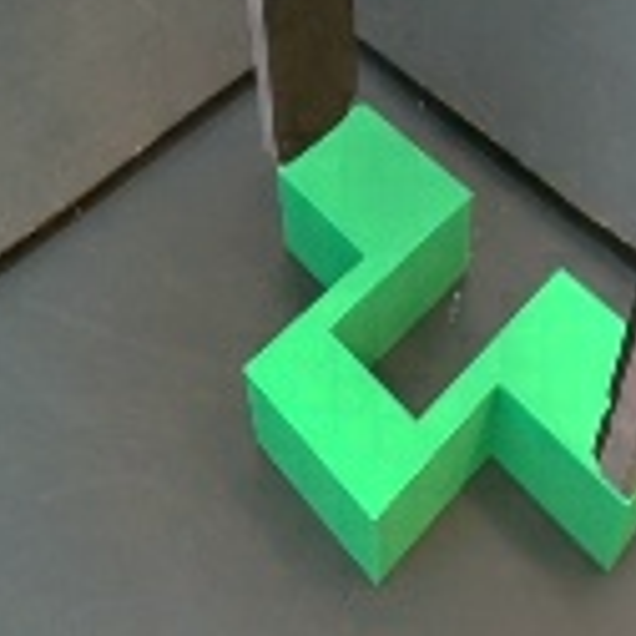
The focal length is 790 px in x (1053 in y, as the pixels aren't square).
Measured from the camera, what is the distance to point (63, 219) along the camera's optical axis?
347 millimetres

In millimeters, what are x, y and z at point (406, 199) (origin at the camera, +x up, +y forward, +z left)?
(32, 294, -33)

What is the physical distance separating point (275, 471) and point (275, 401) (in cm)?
3.0

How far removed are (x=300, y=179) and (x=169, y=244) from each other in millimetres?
64

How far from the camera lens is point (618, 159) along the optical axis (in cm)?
31.1

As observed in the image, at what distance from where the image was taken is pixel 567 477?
0.780 ft

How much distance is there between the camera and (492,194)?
1.102 feet

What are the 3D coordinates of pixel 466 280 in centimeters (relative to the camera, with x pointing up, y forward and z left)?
(1.1, 31.1, -5.9)

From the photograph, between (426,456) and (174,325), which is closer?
(426,456)

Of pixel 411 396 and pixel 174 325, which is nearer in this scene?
pixel 411 396

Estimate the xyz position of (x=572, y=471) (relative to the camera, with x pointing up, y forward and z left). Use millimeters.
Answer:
(-35, 234, -78)

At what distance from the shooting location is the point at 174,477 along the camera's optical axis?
0.899 feet

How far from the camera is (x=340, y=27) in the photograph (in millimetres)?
171

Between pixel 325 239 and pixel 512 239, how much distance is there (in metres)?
0.080

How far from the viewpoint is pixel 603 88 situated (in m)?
0.316

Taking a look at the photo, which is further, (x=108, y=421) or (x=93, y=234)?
(x=93, y=234)

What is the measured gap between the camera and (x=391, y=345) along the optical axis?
296mm

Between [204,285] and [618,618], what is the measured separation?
0.181 m

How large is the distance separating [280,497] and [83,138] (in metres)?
0.152

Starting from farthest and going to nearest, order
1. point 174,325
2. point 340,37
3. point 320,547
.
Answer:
point 174,325, point 320,547, point 340,37

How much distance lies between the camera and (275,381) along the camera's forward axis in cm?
25.4

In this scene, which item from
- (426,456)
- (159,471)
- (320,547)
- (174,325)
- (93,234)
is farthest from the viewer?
(93,234)

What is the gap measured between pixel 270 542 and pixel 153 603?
3.9 centimetres
